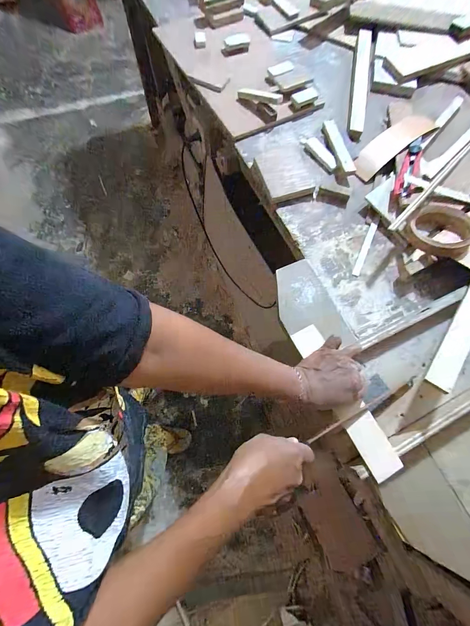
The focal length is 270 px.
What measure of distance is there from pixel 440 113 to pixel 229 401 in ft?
3.615

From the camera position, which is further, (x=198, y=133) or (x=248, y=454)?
(x=198, y=133)

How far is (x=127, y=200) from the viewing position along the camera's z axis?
1.540 m

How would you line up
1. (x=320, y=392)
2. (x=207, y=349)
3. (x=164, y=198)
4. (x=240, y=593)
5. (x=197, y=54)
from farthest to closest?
(x=164, y=198), (x=240, y=593), (x=197, y=54), (x=320, y=392), (x=207, y=349)

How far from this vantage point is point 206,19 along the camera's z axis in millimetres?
718

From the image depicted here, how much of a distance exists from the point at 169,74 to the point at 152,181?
46.1 cm

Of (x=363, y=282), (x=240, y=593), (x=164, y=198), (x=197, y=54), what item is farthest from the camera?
(x=164, y=198)

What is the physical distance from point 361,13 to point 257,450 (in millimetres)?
1077

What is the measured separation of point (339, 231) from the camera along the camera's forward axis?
0.523m

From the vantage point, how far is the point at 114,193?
1.512 m

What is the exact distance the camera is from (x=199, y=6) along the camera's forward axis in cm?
69.5

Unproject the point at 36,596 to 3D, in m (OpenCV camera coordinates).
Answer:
(-0.119, 0.170, 0.165)

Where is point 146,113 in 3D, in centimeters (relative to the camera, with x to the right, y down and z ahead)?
(-53.3, -120.4, 165.8)

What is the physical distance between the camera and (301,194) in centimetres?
53.9

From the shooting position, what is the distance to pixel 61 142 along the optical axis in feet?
5.192

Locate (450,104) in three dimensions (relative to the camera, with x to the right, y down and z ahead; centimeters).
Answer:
(49.2, -47.7, 62.6)

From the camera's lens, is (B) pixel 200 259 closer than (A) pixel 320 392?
No

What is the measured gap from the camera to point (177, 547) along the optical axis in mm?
225

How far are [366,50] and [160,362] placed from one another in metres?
0.913

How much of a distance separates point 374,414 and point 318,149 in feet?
1.730

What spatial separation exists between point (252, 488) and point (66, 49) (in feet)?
7.798

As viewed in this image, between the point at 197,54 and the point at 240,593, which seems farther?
the point at 240,593

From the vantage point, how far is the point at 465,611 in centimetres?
73.9
